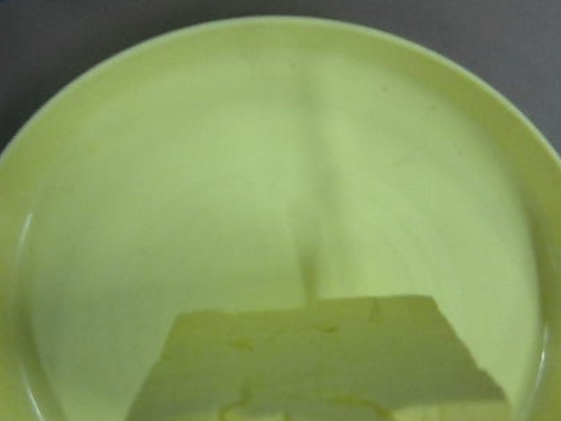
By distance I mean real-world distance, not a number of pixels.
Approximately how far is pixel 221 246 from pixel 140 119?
0.049 m

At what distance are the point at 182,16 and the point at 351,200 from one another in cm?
8.0

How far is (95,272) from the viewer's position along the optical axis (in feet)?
0.706

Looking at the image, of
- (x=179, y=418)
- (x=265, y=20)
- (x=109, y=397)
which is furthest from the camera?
(x=109, y=397)

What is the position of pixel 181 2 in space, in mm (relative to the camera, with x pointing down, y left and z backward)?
(-65, 31, -201)

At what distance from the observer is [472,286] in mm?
216

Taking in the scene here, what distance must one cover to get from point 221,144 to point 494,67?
0.090 metres

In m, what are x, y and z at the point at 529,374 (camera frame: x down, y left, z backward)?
(0.056, -0.085, -0.224)

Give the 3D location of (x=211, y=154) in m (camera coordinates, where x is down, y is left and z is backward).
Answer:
(-0.018, 0.022, -0.206)

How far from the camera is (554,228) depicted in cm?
20.8

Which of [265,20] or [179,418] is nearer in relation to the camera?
[179,418]

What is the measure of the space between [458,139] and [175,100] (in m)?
0.089

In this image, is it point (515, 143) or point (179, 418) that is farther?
point (515, 143)

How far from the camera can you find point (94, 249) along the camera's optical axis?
0.700 ft

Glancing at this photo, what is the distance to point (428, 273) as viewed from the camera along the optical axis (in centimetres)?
21.5

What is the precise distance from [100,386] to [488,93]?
161 mm

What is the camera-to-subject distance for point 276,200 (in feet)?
0.689

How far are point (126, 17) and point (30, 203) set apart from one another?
0.221 ft

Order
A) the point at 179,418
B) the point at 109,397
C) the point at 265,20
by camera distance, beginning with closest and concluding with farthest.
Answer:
the point at 179,418 → the point at 265,20 → the point at 109,397

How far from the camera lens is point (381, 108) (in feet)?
0.665

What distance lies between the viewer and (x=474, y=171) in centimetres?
20.7

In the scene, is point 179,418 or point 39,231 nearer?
point 179,418

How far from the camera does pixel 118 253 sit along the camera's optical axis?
8.41 inches
